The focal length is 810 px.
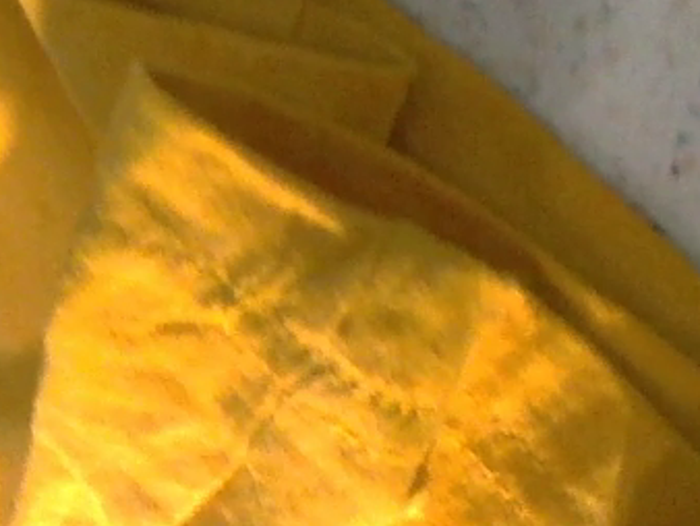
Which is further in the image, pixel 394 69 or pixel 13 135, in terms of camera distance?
pixel 13 135

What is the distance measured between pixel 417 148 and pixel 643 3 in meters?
0.030

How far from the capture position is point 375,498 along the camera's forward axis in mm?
100

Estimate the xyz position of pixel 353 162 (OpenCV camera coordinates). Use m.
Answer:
(0.000, -0.012, 0.098)

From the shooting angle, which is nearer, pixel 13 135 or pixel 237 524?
pixel 237 524

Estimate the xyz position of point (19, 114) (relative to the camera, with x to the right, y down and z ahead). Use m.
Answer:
(-0.053, -0.024, 0.126)

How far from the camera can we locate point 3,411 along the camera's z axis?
0.147 metres

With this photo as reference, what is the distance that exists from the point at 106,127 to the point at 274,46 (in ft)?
0.072

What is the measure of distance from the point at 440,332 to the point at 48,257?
0.245 ft

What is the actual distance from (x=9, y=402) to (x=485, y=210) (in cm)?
9.9

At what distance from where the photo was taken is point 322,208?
9.1 centimetres

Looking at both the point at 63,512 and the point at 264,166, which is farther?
the point at 63,512

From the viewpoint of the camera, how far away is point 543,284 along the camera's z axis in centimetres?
9.8

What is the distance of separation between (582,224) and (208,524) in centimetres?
6.3

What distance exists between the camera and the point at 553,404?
10.1cm

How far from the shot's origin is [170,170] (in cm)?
9.1

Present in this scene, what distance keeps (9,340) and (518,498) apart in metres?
0.097

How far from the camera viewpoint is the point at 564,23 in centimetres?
9.7

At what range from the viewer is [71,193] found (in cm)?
12.8

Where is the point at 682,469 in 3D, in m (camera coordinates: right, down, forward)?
(0.038, 0.024, 0.096)

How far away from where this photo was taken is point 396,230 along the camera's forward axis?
0.092 m
